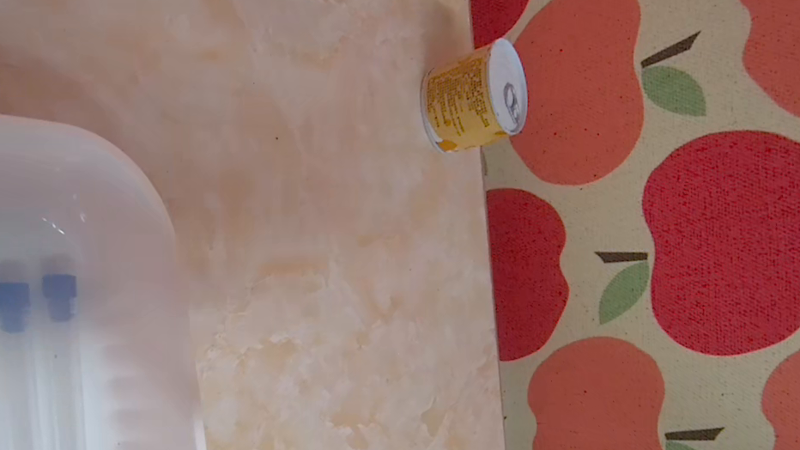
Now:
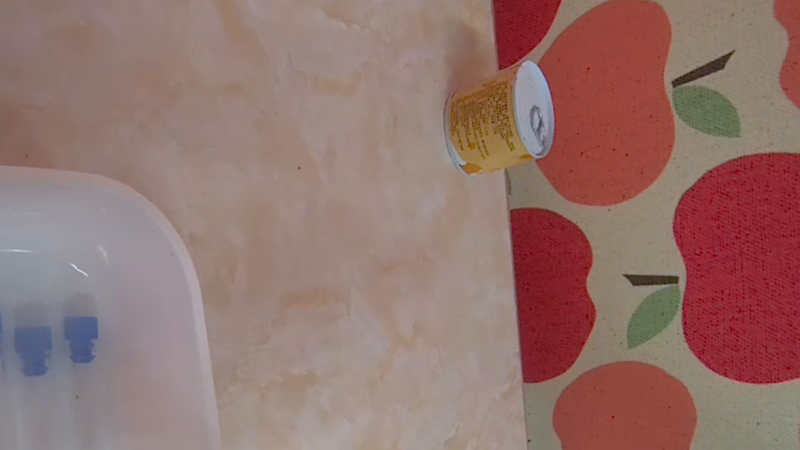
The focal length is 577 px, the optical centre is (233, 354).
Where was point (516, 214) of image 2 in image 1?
[491, 194]
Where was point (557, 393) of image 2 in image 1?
[532, 370]
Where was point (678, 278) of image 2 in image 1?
[647, 255]
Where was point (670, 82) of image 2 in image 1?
[639, 63]
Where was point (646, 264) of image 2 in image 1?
[617, 241]
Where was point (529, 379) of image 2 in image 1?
[504, 356]
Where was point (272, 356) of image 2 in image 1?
[251, 323]
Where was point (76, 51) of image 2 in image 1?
[53, 11]
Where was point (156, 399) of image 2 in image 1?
[135, 357]
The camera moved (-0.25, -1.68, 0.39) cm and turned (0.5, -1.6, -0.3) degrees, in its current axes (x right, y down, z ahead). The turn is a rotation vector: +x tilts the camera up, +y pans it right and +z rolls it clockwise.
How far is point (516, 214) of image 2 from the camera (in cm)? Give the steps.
In image 1: (491, 194)
Lens distortion: small, but non-square pixels can throw off triangulation
Depth by eye ≈ 66.7 cm
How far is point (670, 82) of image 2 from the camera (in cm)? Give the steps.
In image 1: (639, 63)
Lens distortion: small, but non-square pixels can throw off triangulation
Depth by eye ≈ 54.7 cm
